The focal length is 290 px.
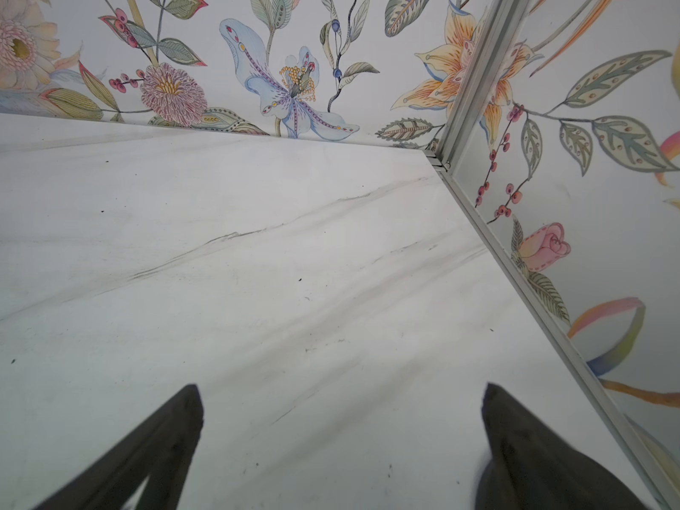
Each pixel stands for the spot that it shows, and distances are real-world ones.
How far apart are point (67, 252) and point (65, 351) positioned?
94mm

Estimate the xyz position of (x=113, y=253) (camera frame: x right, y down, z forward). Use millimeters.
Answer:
(-200, -2, 253)

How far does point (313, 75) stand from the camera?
0.432m

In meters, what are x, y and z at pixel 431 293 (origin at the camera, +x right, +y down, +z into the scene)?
(0.089, 0.035, 0.279)

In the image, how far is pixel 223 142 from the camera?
409mm

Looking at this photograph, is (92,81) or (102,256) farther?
(92,81)

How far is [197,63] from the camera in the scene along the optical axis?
1.317 ft

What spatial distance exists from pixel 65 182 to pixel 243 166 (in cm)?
18.4

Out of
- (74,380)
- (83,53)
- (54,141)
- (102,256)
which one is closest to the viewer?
(74,380)

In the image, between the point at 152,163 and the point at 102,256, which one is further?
the point at 152,163

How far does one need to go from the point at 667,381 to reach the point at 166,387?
398mm

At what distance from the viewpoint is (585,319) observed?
0.312 m

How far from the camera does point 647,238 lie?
0.847 feet

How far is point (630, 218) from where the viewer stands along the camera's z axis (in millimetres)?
270

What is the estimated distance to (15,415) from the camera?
0.551 feet

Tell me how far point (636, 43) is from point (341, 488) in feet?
1.418

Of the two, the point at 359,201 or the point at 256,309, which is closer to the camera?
the point at 256,309

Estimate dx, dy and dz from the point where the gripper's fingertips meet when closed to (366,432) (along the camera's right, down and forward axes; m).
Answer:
(0.016, 0.061, 0.094)

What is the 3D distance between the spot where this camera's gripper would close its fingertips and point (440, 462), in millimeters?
133

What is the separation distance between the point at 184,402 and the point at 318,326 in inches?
5.97

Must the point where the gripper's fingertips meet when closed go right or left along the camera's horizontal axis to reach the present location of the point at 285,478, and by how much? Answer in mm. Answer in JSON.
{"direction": "left", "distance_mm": 32}

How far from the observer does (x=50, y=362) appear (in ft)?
0.619

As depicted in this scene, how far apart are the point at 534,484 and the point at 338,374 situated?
0.477ft

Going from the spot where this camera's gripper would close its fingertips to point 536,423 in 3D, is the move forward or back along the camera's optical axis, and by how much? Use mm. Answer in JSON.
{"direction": "back", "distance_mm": 22}

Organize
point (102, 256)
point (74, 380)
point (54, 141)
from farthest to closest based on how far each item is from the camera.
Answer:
point (54, 141)
point (102, 256)
point (74, 380)

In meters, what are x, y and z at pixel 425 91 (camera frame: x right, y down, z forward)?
(0.145, -0.258, 0.473)

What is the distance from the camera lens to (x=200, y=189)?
330 mm
